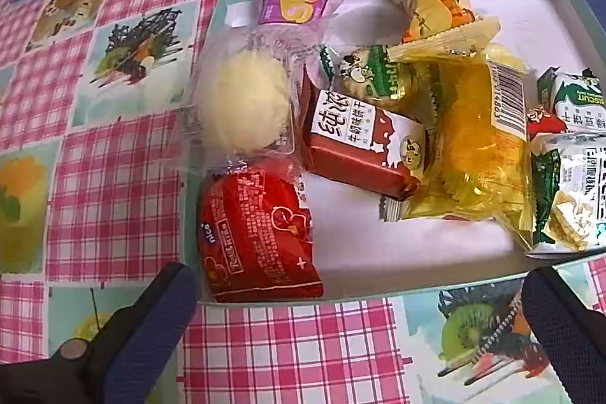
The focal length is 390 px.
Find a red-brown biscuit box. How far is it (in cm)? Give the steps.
Pixel: (365, 146)
Opposite edges: (304, 126), (424, 162)
Size in the image = √((424 - 304)² + (162 - 126)²) = 125 px
Real size ≈ 6.4 cm
Distance from the camera = focal length · real size / size in the image = 390 · 6.4 / 125 = 20.0 cm
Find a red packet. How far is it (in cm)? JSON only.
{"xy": [255, 243], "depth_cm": 18.1}
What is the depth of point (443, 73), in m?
0.231
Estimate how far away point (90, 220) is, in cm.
22.9
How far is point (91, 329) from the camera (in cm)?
19.3
